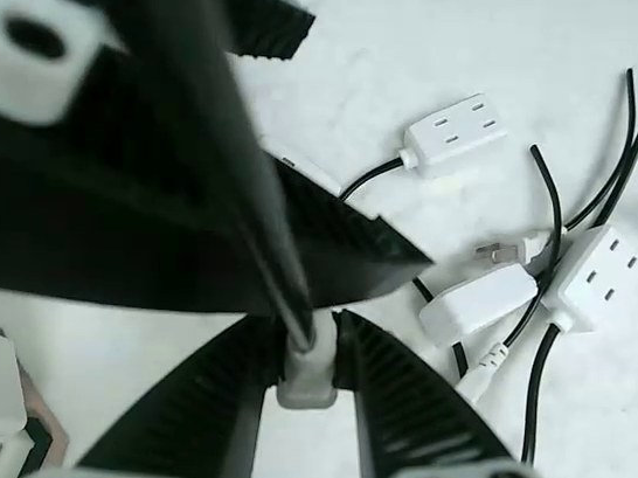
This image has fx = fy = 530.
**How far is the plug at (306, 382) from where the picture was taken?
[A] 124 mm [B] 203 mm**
A

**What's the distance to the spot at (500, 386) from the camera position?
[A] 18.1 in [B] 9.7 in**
B

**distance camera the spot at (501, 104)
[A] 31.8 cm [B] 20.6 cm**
A

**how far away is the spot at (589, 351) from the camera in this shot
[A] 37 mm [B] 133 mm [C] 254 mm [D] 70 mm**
C

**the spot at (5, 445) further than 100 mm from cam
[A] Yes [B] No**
A

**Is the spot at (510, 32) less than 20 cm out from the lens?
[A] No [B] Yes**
A

